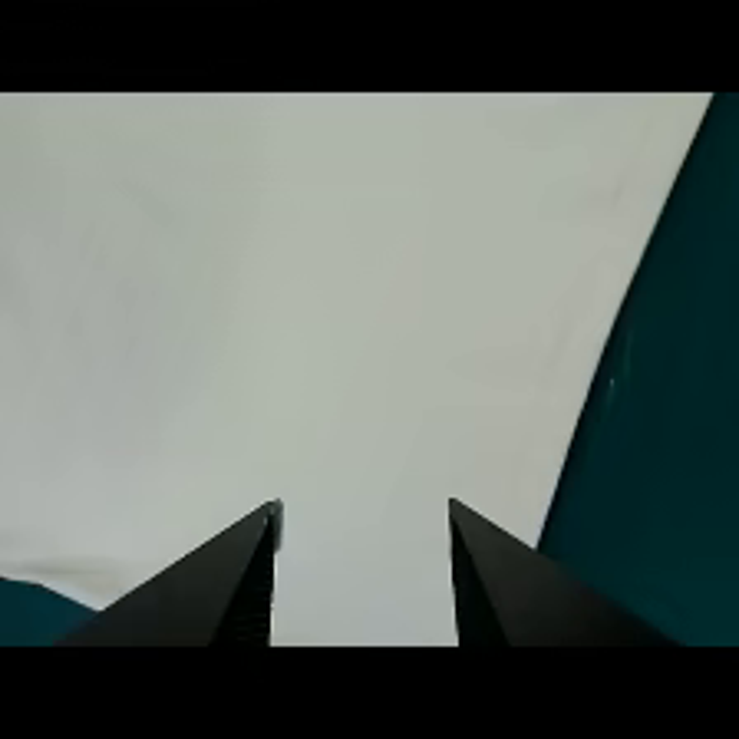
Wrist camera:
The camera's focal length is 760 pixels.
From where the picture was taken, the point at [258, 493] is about 38.2 centimetres away.
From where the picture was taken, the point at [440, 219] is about 33.4 centimetres away.
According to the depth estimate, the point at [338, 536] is 37.8 centimetres from the camera.
